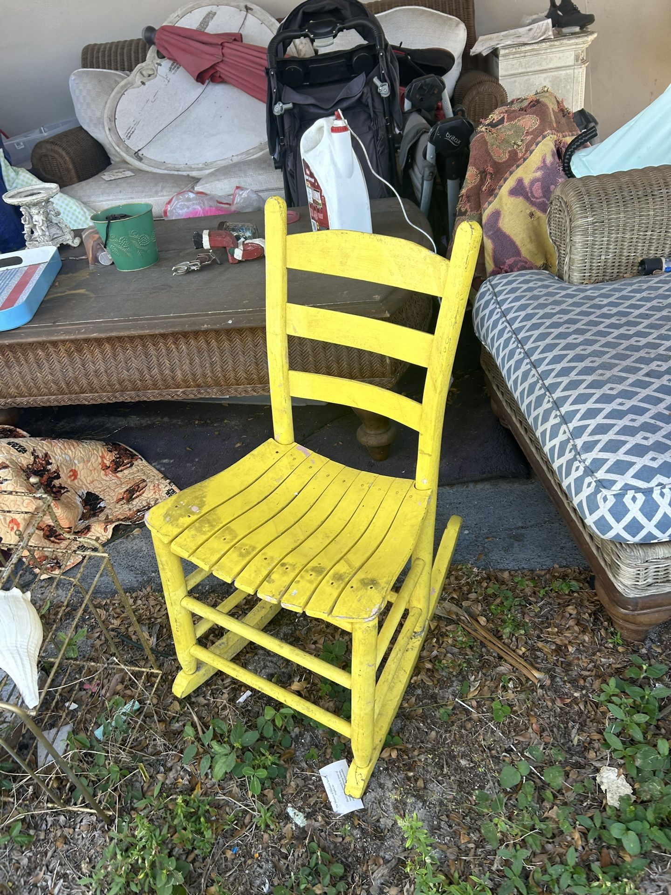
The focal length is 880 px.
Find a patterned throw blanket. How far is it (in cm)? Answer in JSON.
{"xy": [515, 182], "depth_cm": 234.7}
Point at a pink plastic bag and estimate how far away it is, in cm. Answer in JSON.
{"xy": [210, 203], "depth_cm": 320.4}
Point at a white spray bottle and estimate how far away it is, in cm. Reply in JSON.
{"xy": [334, 177], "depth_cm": 213.4}
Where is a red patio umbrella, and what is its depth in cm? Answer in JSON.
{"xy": [215, 57], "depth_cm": 377.2}
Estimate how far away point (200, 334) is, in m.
2.236
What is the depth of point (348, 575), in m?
1.588
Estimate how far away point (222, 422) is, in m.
2.763
